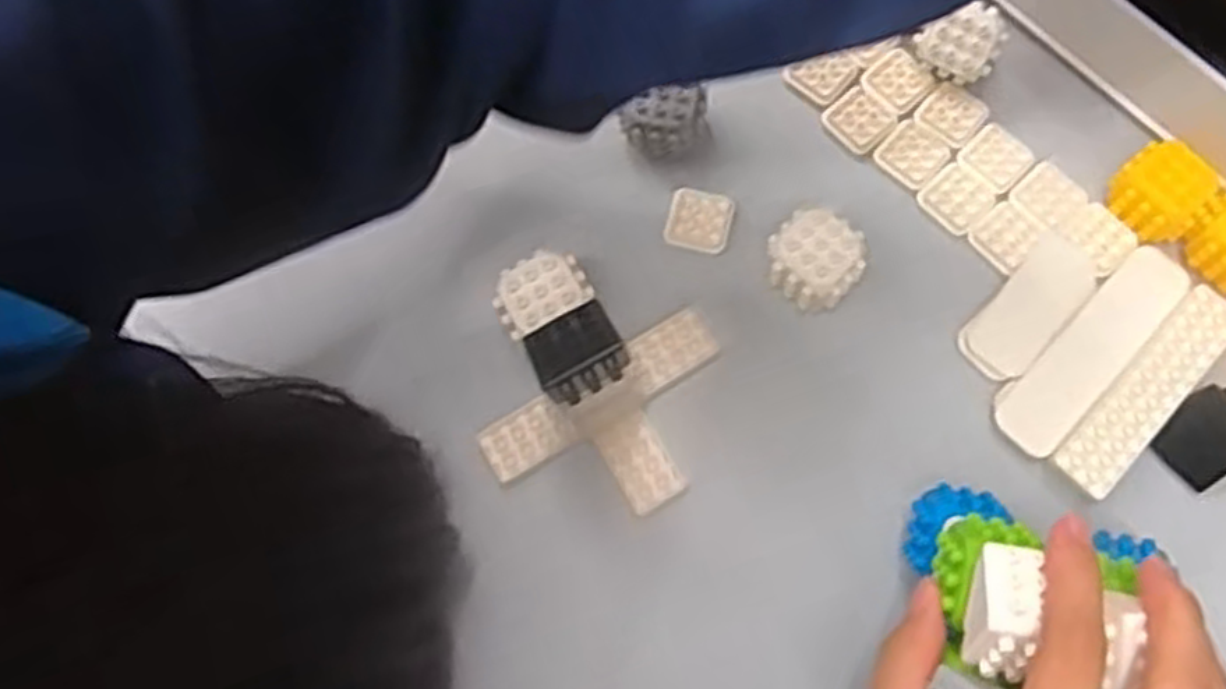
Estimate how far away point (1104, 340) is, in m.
0.424
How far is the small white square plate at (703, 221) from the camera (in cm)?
45.6
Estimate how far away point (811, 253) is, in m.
0.419
